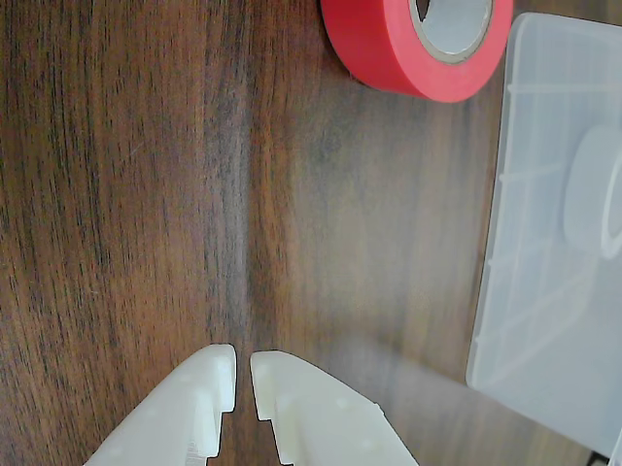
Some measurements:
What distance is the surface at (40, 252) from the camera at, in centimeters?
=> 9.9
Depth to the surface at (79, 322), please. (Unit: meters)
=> 0.110
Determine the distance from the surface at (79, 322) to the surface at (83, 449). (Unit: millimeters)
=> 74
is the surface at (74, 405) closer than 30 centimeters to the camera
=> Yep
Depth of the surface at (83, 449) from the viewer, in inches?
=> 4.8
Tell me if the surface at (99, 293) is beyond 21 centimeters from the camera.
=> Nope
